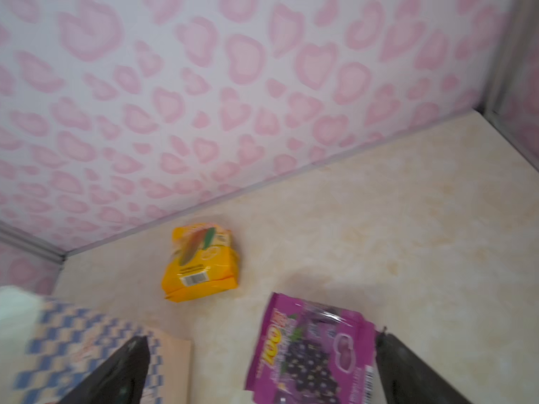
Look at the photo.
Q1. Which direction should a lid resting on the glossy purple grape-print pouch be shifted in the image to cover the yellow packet at (202, 270) instead, left or right?
A1. left

Q2. Suppose the glossy purple grape-print pouch stays put and the yellow packet at (202, 270) is blown toward it. Would the yellow packet at (202, 270) drift to the right in the photo?
A2. yes

Q3. Scanning the photo bottom row first and moving up, which gets encountered later, the glossy purple grape-print pouch or the yellow packet at (202, 270)?
A3. the yellow packet

Q4. Does a band rising from the image's bottom edge touch the glossy purple grape-print pouch before it touches the yellow packet at (202, 270)?
A4. yes

Q5. A rangefinder aimed at the glossy purple grape-print pouch accidentally measured the yellow packet at (202, 270) instead. Is the resulting reading for the glossy purple grape-print pouch too high or too low?
A5. too high

